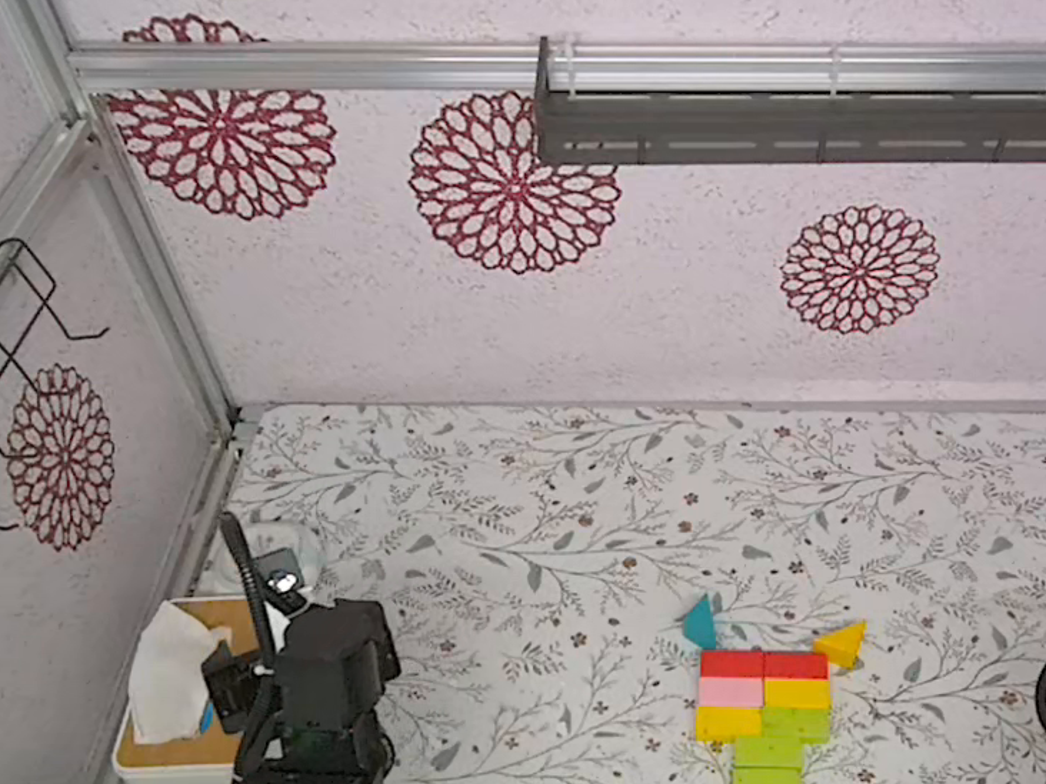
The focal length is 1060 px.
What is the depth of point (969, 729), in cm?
97.9
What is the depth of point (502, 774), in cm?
95.4
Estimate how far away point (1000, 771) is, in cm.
95.3
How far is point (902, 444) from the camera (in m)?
1.21
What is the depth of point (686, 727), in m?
0.98
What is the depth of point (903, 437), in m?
1.22
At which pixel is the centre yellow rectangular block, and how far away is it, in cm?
(806, 689), 99.5 cm
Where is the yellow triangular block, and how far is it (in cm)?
(843, 646), 102.1 cm
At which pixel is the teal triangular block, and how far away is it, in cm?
(699, 623), 103.8 cm
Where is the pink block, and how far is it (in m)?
(732, 689), 0.991 m
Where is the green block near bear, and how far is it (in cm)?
(810, 724), 96.5 cm
